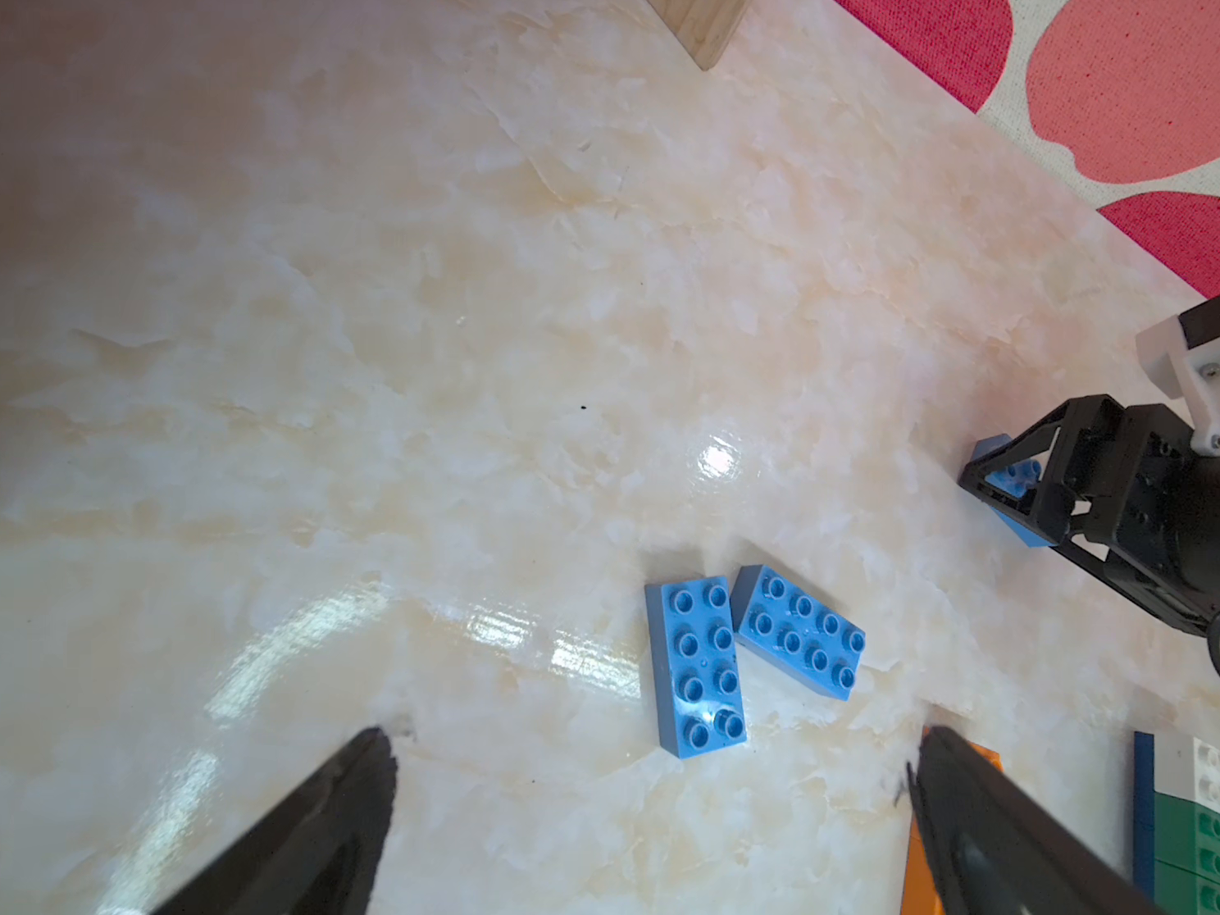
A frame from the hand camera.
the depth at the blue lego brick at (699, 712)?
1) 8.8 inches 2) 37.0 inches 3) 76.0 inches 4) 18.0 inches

1) 8.8 inches

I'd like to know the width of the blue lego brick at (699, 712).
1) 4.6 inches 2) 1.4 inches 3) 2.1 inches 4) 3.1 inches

2) 1.4 inches

